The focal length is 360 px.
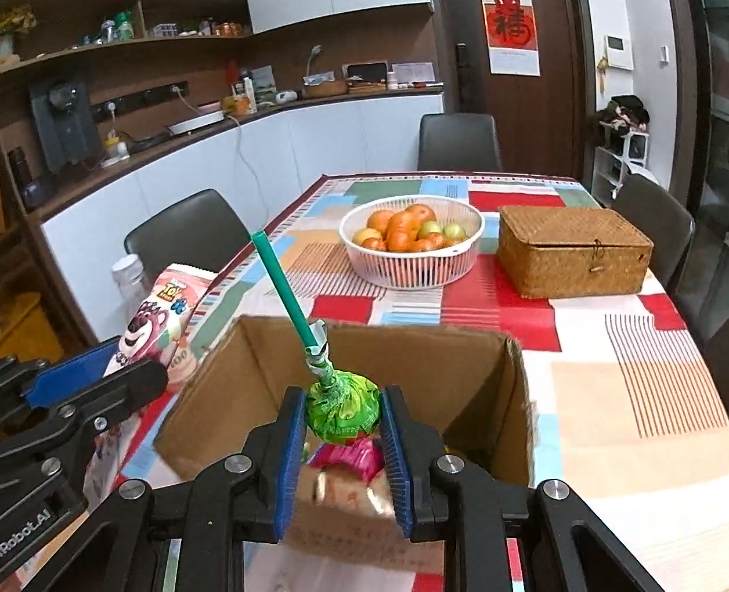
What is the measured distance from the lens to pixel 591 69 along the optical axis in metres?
1.495

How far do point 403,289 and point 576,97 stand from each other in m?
2.163

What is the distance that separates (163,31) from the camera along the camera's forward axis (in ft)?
3.886

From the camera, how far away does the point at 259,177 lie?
5.419ft

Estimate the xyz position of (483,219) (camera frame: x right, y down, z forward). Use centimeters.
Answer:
(20.6, -13.0, 58.2)

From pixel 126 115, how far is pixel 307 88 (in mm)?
1064

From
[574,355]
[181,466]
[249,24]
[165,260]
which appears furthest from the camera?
[249,24]

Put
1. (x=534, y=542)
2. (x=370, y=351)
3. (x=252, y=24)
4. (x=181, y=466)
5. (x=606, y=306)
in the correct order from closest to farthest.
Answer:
(x=534, y=542) → (x=181, y=466) → (x=370, y=351) → (x=606, y=306) → (x=252, y=24)

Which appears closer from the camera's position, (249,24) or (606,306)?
(606,306)

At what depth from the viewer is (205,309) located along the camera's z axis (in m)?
0.578

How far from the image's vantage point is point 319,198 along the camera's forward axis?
1011 mm

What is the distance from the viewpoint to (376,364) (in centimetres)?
28.9

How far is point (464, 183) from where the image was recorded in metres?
0.986

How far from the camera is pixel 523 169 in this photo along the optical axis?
217.1 cm

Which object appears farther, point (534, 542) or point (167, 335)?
point (167, 335)

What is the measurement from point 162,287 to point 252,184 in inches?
63.35

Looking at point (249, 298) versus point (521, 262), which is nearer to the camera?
point (521, 262)

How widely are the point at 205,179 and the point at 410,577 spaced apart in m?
1.430

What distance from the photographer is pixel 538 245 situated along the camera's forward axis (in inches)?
18.32

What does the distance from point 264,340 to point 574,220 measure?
522 mm

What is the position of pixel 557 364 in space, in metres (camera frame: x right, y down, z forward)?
(0.244, 0.084, 0.399)

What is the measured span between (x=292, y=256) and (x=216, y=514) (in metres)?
0.675

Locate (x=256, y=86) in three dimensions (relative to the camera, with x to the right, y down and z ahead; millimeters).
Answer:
(-706, -1419, 2033)
